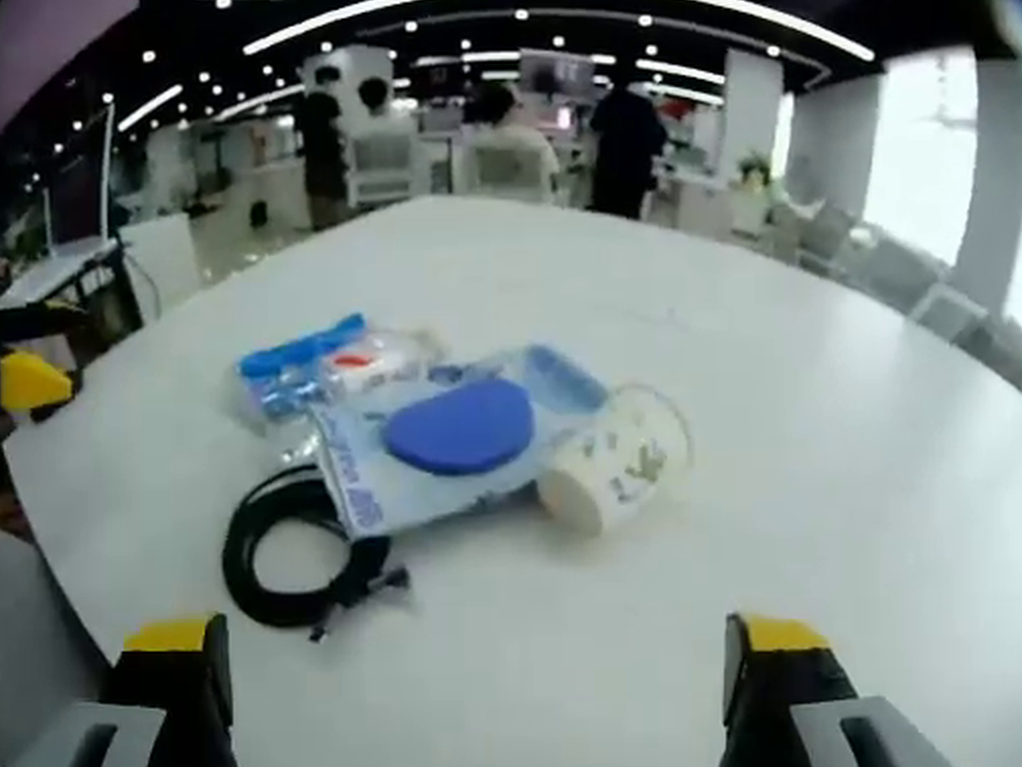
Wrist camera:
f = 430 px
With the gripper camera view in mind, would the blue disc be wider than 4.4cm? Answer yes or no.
Yes.
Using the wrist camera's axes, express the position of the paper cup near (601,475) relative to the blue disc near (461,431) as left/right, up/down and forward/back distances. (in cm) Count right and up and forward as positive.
(7.4, -2.3, -6.6)
